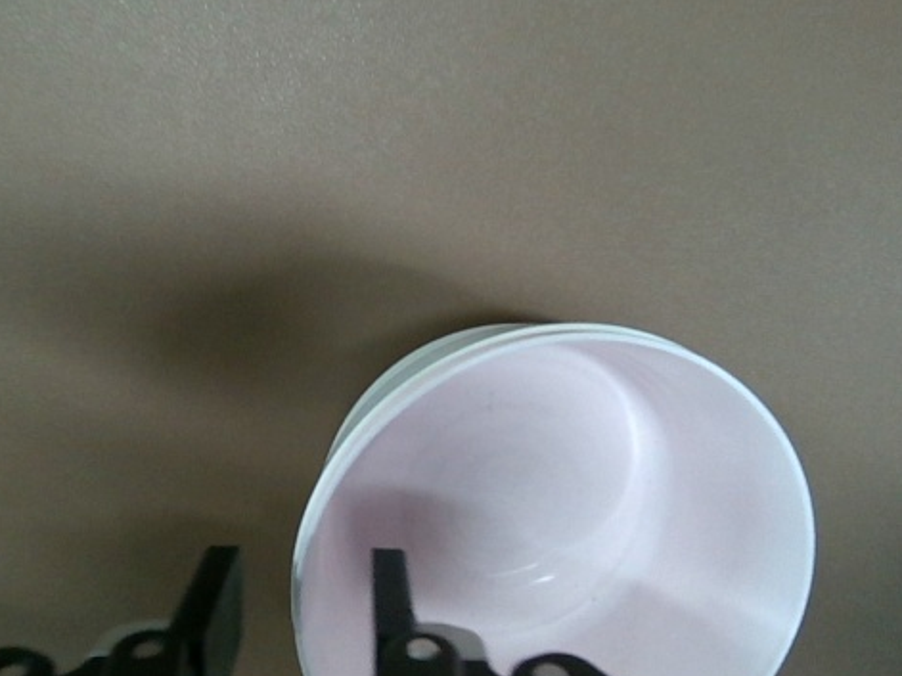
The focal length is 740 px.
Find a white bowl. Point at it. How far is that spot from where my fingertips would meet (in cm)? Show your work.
Where the fingertips would meet: pixel (304, 591), depth ≈ 16.4 cm
White bowl: pixel (588, 495), depth ≈ 19.7 cm
Ahead = object depth - fingertip depth = 19.7 - 16.4 = 3.3 cm
Right of the fingertips ≈ 7.4 cm
Down from the fingertips ≈ -1.3 cm
Distance = √(ahead² + right² + down²) = √(3.3² + 7.4² + (-1.3)²) = 8.2 cm
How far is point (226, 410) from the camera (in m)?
0.195
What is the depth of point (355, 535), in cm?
19.1
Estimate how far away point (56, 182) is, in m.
0.175
